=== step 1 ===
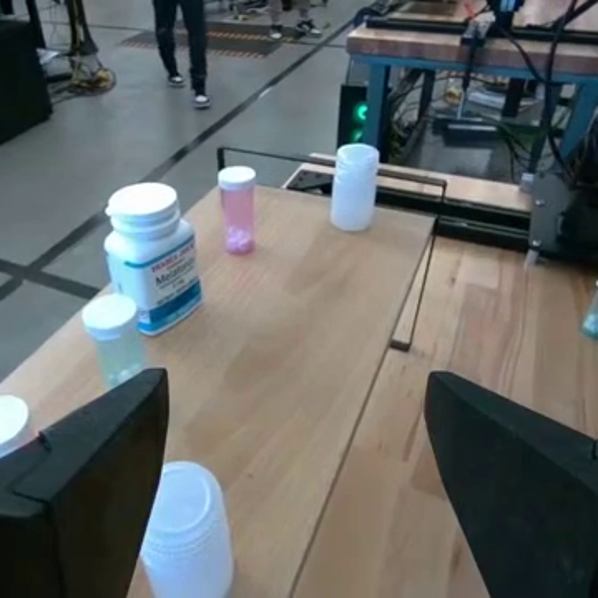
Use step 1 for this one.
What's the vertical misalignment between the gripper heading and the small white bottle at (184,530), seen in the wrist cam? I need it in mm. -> down by 77
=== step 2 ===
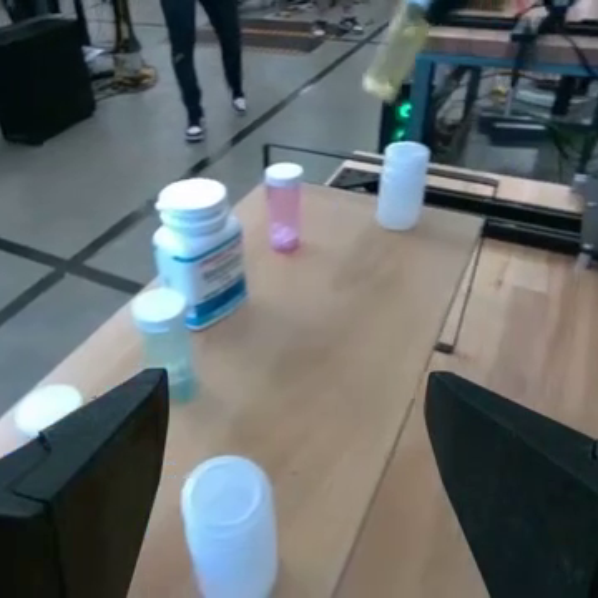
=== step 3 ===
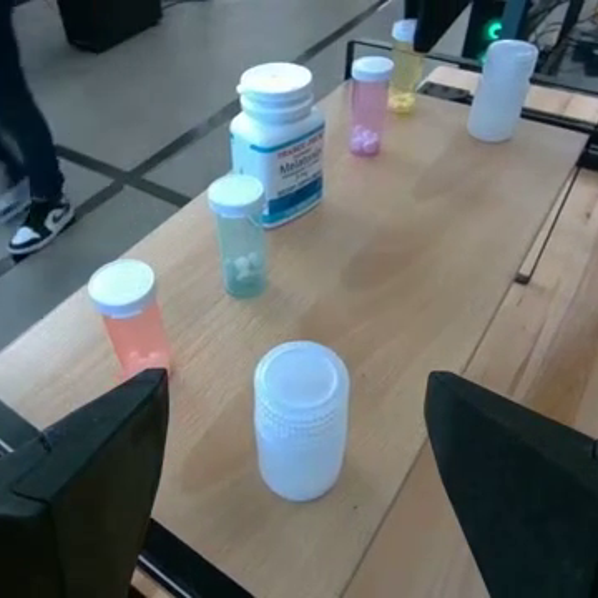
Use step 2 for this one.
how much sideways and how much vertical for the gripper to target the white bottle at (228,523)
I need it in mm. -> left by 21, down by 75
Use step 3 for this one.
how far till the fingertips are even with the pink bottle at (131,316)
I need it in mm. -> 104
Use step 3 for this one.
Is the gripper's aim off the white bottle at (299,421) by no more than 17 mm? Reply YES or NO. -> NO
